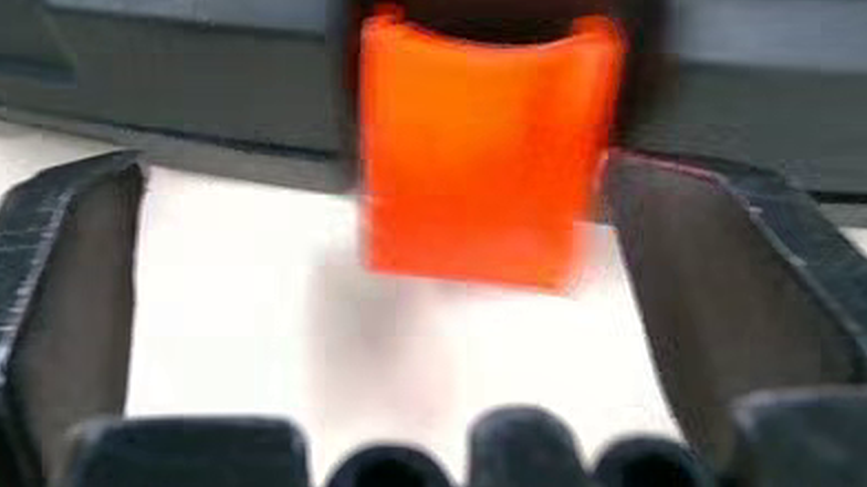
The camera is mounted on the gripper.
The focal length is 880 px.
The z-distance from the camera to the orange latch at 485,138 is 11 centimeters.
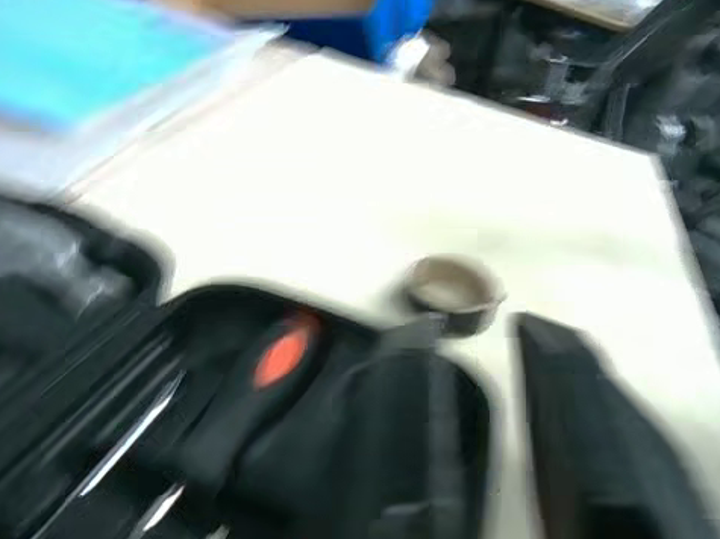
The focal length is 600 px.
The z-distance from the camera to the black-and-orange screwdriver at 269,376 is 22 centimeters.
